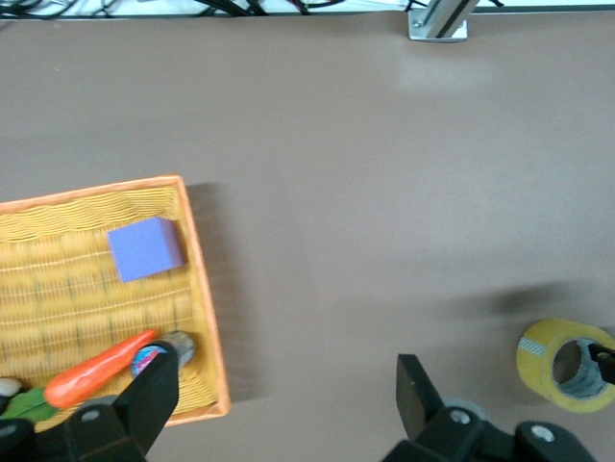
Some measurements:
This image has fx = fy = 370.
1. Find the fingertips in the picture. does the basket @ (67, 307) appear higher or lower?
The basket @ (67, 307) is higher in the picture.
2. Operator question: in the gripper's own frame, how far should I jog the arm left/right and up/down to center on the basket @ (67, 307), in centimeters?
The gripper should go 30.3 centimeters to the left and 5.8 centimeters down.
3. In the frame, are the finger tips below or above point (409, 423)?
The finger tips appear above point (409, 423) in the frame.
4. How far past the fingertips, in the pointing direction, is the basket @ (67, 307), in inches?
Looks like 12.1 inches.
